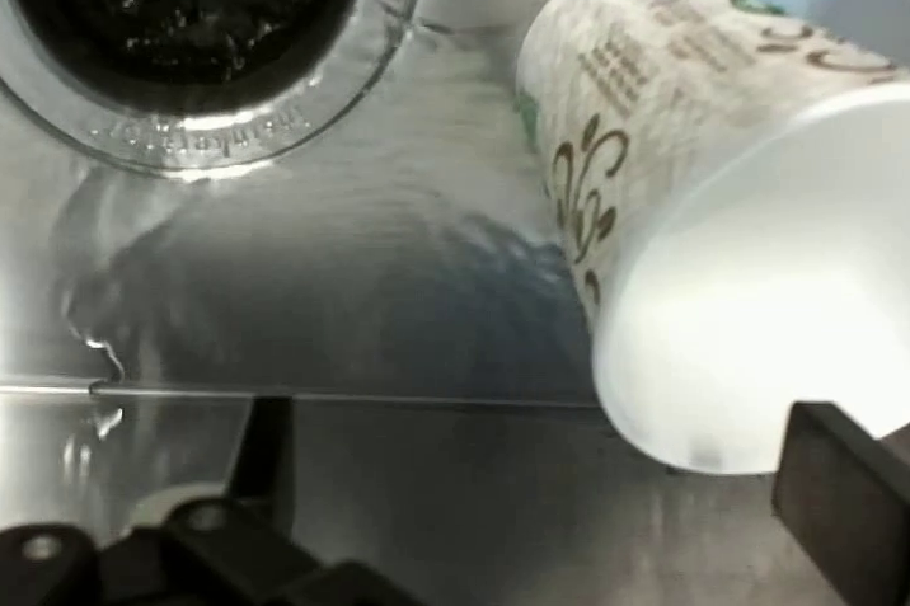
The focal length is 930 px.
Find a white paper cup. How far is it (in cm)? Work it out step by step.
Pixel: (814, 202)
Endpoints: (643, 450), (844, 42)
Span in pixels = √((844 − 643)² + (450 − 42)²) = 455 px
Actual span ≈ 8.0 cm
Distance = focal length × actual span ÷ span in pixels = 930 × 8.0 ÷ 455 = 16.4 cm
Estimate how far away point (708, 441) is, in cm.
18.6
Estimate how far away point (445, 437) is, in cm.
32.5
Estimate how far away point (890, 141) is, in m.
0.15
